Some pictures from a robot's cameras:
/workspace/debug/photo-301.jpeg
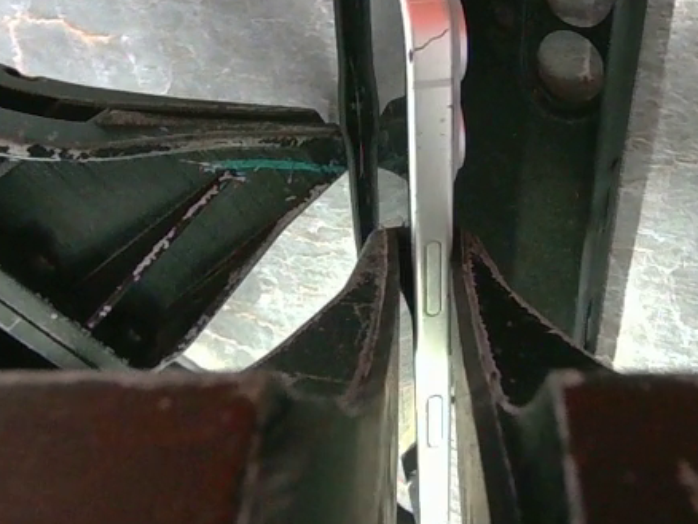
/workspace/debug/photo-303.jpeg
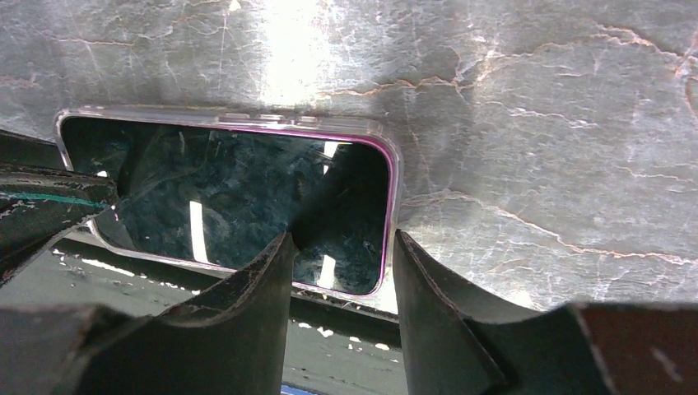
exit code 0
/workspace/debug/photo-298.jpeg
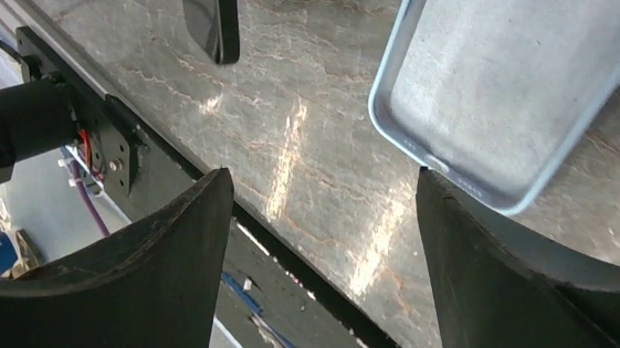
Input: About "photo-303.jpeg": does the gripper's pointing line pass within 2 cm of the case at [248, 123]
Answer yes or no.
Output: no
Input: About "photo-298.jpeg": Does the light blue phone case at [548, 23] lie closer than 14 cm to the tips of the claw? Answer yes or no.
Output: yes
